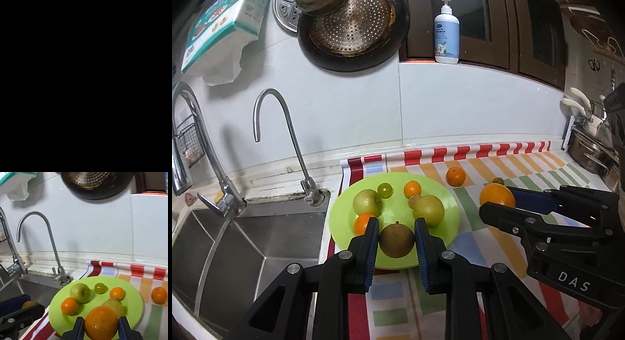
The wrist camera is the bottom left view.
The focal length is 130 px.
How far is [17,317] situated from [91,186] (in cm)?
33.5

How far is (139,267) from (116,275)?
7.9cm

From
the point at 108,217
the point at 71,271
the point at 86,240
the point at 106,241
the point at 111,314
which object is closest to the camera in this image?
the point at 111,314

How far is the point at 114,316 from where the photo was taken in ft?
0.322

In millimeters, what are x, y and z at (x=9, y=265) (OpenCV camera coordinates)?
(-475, 33, 756)

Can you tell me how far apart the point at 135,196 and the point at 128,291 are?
255 mm

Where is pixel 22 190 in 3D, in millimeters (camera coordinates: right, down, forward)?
(-237, -258, 424)

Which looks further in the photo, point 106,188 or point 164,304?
point 106,188

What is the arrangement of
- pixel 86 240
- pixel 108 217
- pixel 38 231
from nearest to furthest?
1. pixel 108 217
2. pixel 86 240
3. pixel 38 231

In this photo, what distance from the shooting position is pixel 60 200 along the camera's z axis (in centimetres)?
43.7

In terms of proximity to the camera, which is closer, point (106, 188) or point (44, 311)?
point (44, 311)

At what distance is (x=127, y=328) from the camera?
78 millimetres

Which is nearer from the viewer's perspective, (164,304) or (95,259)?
(164,304)

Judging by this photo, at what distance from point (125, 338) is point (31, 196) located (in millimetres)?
579

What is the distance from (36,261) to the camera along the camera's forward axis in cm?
63.2

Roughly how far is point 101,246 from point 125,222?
117mm

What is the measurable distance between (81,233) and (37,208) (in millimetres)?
223

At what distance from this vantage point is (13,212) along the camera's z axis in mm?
594

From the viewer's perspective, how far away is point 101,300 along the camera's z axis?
0.312 meters

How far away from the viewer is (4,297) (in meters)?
0.474

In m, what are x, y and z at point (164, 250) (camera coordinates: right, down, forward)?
(0.226, -0.025, 0.331)

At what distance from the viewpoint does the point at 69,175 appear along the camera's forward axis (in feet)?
1.097

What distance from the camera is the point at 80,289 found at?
30.0 cm
